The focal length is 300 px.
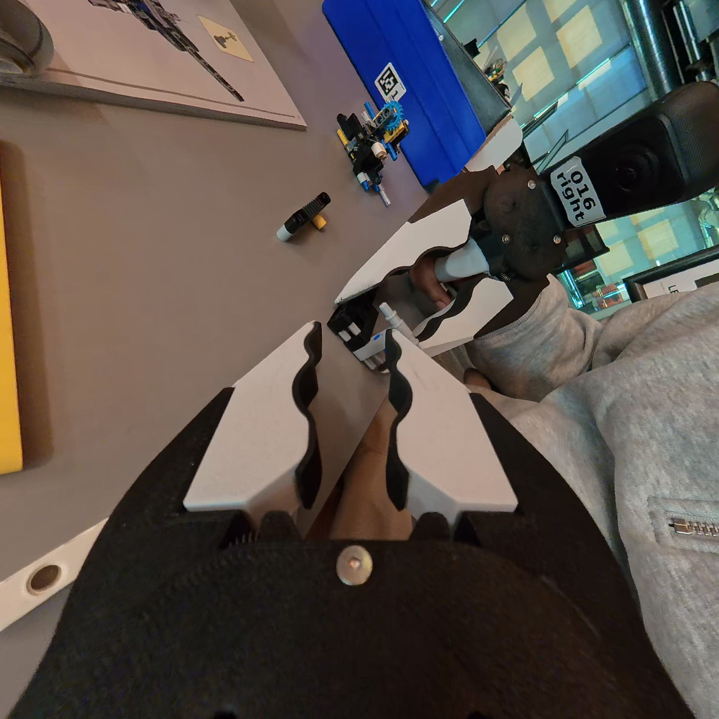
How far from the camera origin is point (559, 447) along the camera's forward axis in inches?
8.52

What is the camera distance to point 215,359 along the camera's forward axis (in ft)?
0.404

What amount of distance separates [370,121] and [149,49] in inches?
6.60

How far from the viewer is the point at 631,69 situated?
4.411 m

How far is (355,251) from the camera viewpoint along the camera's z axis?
0.793 ft

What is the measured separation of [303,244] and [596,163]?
16.8 cm

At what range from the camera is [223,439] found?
0.077m

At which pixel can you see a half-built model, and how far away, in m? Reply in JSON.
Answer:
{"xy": [369, 143], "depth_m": 0.257}

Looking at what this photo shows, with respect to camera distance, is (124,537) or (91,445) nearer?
(124,537)

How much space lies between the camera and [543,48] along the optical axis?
4.774 meters

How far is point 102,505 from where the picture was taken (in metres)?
0.084

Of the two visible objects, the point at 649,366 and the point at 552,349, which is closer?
the point at 649,366

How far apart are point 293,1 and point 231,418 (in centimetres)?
49.2

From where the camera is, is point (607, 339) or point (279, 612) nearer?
point (279, 612)

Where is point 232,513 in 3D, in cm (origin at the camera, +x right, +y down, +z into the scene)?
(-2.6, 3.1, 6.1)

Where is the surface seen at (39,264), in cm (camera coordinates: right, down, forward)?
(-9.7, -2.9, 9.2)

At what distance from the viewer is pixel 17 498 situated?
7.3cm

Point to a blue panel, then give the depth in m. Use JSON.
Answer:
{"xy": [408, 89], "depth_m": 0.414}

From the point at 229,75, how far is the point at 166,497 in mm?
252
